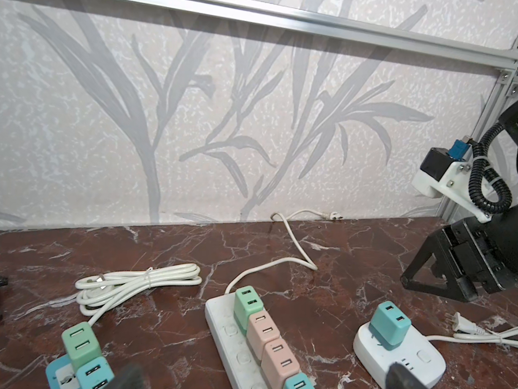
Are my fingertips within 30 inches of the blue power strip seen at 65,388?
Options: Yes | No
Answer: Yes
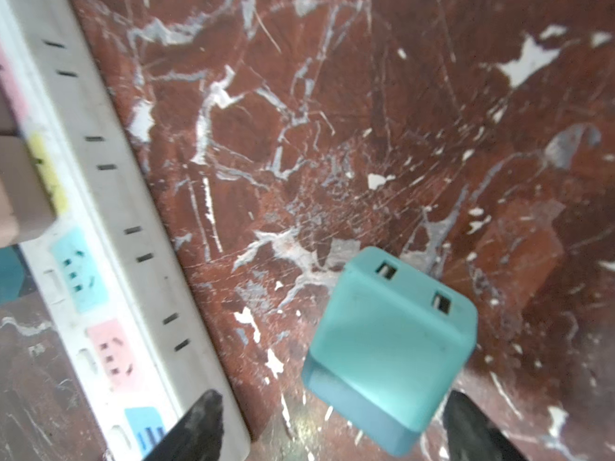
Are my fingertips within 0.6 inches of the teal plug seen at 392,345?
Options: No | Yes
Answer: No
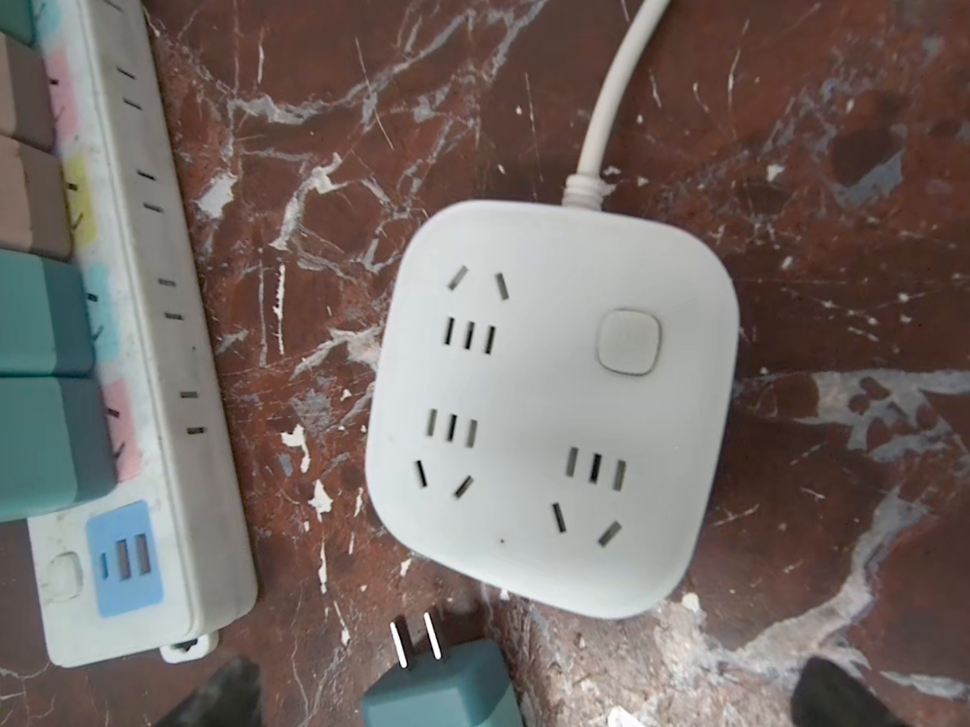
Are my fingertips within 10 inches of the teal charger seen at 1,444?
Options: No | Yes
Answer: Yes
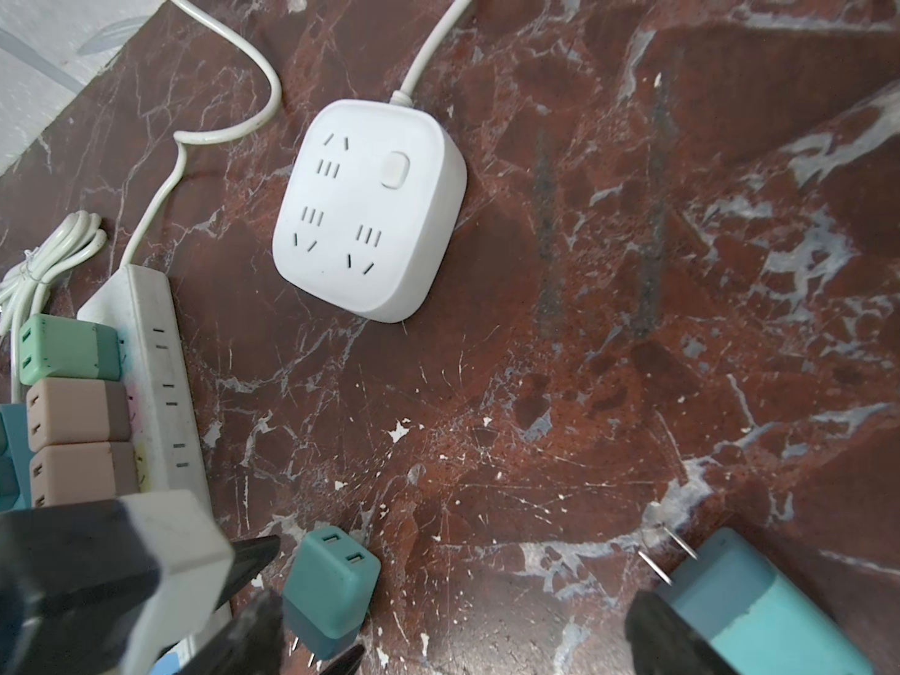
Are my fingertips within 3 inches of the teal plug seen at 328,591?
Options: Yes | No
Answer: No
